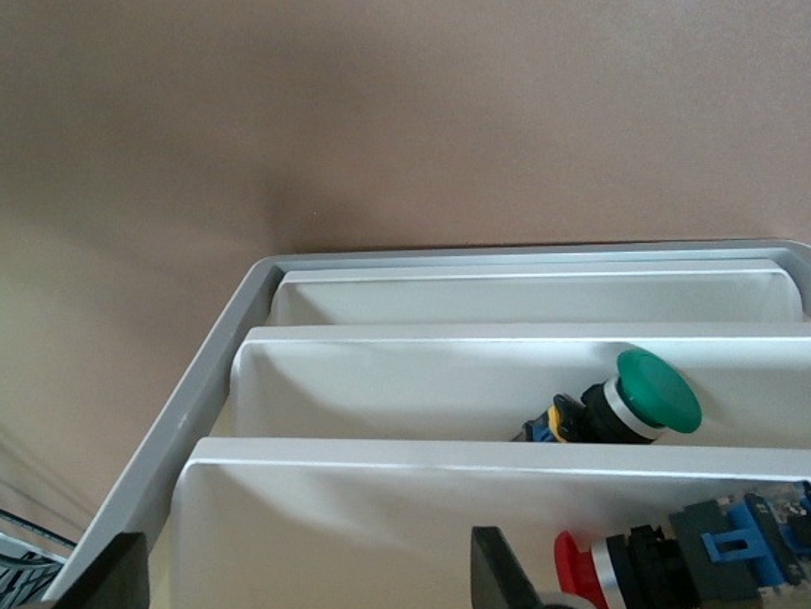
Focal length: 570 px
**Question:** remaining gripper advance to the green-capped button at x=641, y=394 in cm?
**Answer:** Roughly 5.4 centimeters.

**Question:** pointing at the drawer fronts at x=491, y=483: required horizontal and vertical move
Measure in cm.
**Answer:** Needs 5.8 centimeters right and 0.9 centimeters up to point at the drawer fronts at x=491, y=483.

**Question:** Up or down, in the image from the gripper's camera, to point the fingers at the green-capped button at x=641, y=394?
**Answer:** Up, in its own frame.

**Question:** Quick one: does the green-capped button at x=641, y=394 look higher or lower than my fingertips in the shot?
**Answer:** The green-capped button at x=641, y=394 is higher in the shot.

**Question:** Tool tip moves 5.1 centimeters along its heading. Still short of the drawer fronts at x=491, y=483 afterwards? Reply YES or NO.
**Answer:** NO.

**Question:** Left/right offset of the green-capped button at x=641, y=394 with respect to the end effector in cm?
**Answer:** Something like 12.3 centimeters right.

